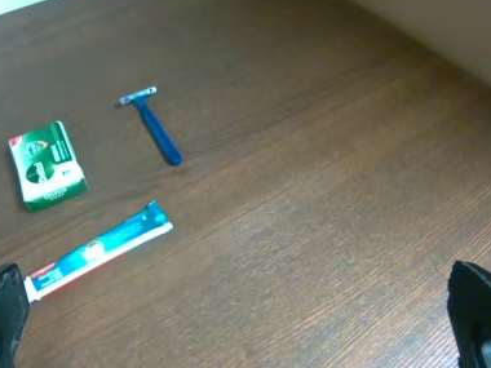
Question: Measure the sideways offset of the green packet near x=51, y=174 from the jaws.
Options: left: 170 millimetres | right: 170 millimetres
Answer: left: 170 millimetres

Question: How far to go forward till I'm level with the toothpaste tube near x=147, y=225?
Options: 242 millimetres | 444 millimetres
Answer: 242 millimetres

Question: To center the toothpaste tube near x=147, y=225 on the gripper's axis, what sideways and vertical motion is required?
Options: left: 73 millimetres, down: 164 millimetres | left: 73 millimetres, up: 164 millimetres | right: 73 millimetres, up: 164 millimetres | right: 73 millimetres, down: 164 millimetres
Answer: left: 73 millimetres, down: 164 millimetres

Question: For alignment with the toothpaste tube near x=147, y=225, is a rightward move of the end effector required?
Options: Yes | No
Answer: No

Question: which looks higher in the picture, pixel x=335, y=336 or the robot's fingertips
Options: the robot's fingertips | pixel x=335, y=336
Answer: the robot's fingertips

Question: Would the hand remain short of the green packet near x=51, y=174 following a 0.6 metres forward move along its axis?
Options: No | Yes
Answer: No

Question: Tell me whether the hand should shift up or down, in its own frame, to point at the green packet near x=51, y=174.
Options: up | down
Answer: down

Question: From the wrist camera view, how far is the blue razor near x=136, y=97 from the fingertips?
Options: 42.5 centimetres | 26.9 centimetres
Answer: 42.5 centimetres

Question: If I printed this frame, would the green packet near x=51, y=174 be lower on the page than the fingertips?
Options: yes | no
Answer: no

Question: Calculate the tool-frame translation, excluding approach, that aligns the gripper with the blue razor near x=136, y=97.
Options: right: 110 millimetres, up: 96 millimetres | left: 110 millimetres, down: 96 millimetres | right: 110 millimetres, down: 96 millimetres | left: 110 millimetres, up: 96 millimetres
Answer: left: 110 millimetres, down: 96 millimetres

